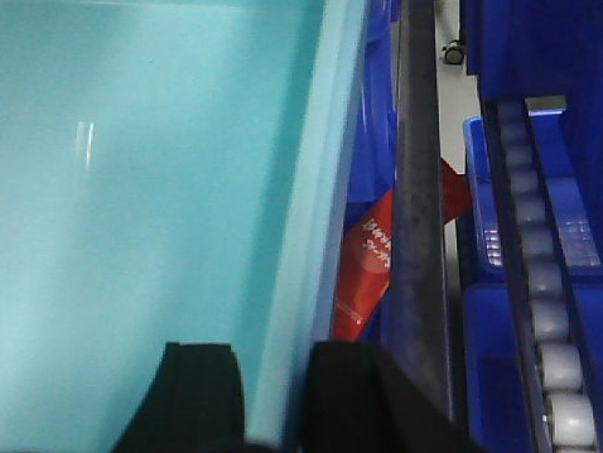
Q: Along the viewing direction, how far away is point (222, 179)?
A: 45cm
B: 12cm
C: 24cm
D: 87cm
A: C
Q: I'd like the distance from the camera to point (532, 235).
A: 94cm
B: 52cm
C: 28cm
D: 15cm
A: B
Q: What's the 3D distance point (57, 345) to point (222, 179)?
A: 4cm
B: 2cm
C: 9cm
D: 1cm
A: C
